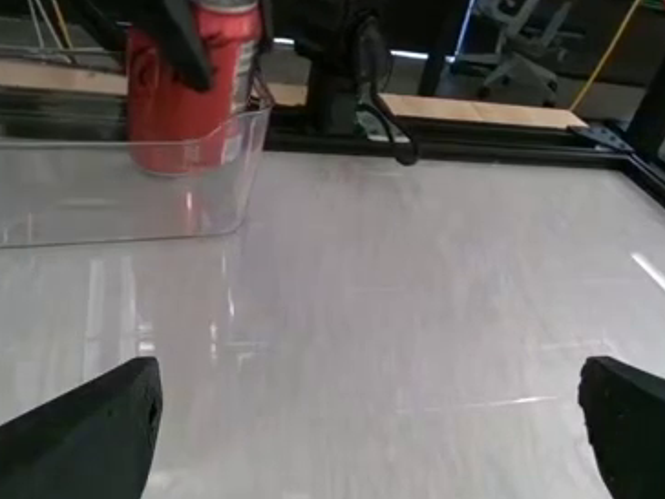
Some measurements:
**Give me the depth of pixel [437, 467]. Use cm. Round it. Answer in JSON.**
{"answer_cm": 33}

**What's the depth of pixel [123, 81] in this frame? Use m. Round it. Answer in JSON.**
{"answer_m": 0.56}

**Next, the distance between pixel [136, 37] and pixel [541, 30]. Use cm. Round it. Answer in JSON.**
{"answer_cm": 355}

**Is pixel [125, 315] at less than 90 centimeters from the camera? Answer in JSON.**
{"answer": true}

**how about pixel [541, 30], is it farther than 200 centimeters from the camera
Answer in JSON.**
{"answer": true}

